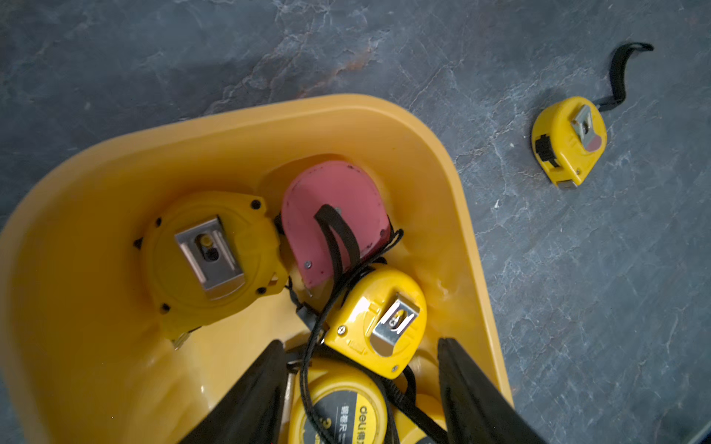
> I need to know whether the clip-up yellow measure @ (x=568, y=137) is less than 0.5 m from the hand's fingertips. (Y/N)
Y
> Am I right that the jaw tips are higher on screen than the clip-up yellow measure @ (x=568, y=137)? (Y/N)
N
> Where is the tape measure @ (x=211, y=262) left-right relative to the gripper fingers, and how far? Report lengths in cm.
left: 6.7
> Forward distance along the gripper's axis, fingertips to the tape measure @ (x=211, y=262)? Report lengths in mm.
30
